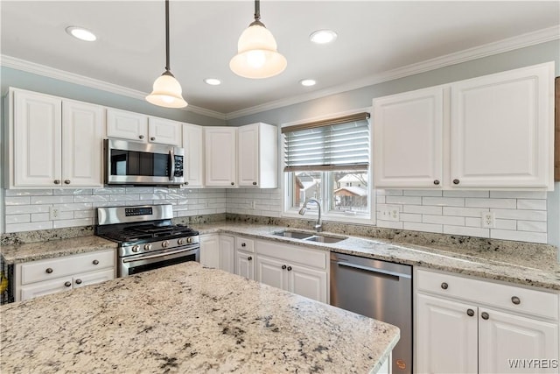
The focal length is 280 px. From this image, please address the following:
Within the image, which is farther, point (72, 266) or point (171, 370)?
point (72, 266)

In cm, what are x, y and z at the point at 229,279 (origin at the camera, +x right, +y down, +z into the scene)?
(-26, 47, 142)

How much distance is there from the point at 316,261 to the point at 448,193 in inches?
48.0

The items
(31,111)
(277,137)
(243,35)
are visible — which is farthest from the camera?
(277,137)

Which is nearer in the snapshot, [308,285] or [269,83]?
[308,285]

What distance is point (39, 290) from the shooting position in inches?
79.7

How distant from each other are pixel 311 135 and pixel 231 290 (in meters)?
2.28

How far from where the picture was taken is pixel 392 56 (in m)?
2.26

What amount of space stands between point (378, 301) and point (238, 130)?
2.46 metres

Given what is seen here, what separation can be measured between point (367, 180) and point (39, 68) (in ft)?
10.4

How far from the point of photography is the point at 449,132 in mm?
1991

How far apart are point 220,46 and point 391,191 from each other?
6.29 feet

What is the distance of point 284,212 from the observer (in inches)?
135

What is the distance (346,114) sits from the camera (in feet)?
9.41

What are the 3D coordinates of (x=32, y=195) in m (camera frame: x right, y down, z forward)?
(-2.15, 0.08, 2.42)

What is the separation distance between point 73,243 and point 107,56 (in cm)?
159

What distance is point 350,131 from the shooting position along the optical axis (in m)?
2.88

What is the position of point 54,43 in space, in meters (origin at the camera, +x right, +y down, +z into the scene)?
(-1.67, -1.06, 2.06)

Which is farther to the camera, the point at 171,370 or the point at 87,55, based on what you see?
the point at 87,55

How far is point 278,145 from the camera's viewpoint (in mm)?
3480

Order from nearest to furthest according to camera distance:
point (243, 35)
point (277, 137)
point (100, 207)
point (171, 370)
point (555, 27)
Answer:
point (171, 370) < point (243, 35) < point (555, 27) < point (100, 207) < point (277, 137)

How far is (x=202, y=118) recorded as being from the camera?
12.7 feet

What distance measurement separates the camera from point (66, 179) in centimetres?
238
